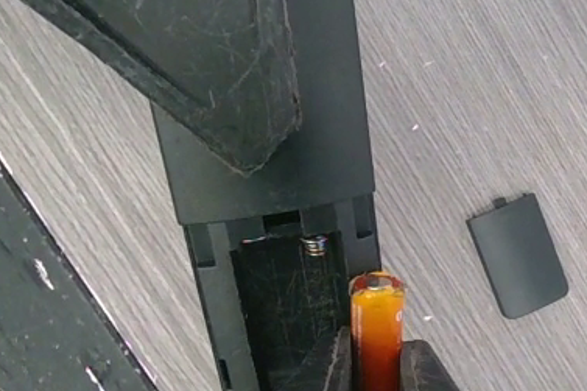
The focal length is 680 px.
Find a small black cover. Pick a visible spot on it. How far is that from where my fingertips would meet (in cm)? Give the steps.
Where the fingertips would meet: at (374, 349), depth ≈ 14.9 cm
Small black cover: at (509, 232), depth ≈ 34.1 cm
Ahead = object depth - fingertip depth = 34.1 - 14.9 = 19.2 cm
Right of the fingertips ≈ 6.4 cm
Down from the fingertips ≈ -3.7 cm
Total distance = √(ahead² + right² + down²) = √(19.2² + 6.4² + (-3.7)²) = 20.6 cm
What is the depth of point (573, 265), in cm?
35.5
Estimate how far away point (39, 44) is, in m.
0.30
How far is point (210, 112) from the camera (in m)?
0.11
